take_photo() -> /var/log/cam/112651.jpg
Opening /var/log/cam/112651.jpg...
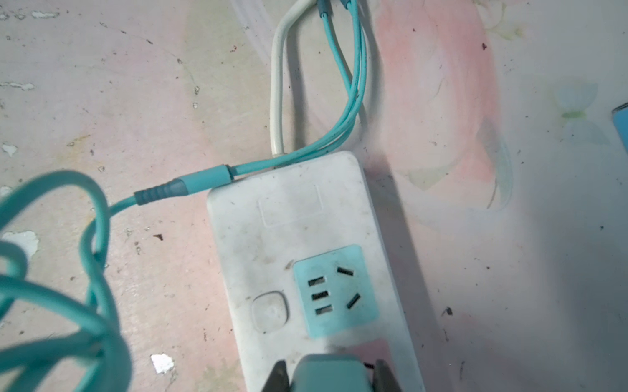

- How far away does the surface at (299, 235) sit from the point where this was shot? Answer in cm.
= 13
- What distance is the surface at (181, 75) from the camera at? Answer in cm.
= 18
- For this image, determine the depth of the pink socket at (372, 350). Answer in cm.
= 12
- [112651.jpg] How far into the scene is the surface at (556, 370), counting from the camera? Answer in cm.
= 15
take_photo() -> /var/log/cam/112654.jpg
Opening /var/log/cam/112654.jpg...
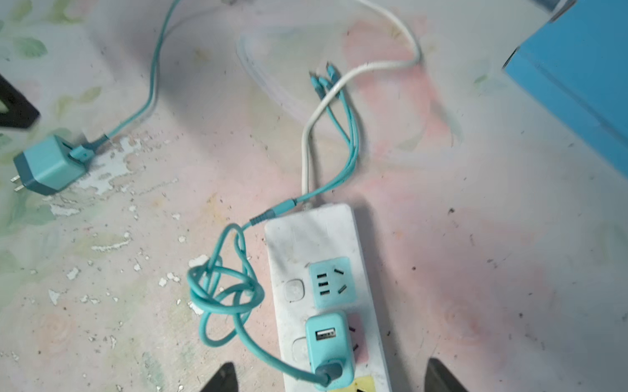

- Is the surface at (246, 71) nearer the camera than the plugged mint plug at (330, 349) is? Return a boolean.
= False
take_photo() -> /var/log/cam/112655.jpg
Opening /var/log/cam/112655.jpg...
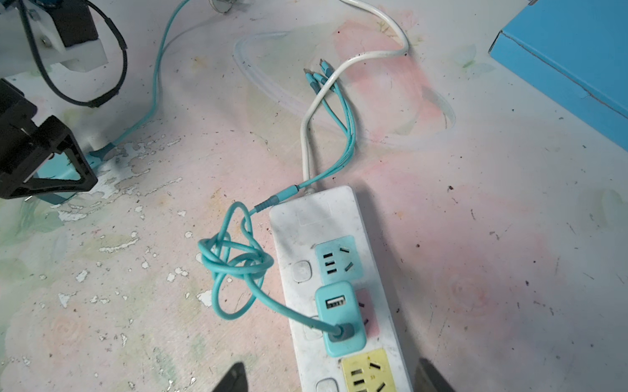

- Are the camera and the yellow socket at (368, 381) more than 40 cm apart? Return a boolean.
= False
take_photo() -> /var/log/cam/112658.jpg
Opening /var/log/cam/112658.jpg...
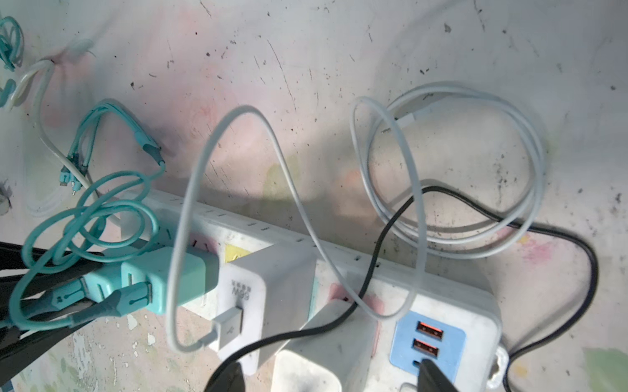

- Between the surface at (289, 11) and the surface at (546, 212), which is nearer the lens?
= surface at (546, 212)
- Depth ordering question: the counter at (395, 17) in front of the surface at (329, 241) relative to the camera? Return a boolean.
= True
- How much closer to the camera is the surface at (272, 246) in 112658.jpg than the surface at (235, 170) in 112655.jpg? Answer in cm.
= 13
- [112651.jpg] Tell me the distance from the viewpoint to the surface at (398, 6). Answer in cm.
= 19
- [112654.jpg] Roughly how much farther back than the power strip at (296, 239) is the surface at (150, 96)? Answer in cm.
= 10
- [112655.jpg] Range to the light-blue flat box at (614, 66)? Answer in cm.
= 26
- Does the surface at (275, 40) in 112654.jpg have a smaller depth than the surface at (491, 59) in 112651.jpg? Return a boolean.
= False
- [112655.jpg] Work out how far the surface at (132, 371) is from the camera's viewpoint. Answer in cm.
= 25
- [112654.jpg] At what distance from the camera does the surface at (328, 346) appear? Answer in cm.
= 17
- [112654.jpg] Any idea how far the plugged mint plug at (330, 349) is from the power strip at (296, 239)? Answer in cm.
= 9
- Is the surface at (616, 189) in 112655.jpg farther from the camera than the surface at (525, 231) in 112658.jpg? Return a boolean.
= True
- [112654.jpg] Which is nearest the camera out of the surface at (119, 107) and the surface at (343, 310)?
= surface at (343, 310)
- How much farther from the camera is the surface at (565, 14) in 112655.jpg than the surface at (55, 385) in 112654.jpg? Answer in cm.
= 4
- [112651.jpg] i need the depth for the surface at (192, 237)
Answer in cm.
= 16
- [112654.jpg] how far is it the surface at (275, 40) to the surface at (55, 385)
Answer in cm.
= 39
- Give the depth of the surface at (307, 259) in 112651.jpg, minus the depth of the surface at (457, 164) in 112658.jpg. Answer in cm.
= -3
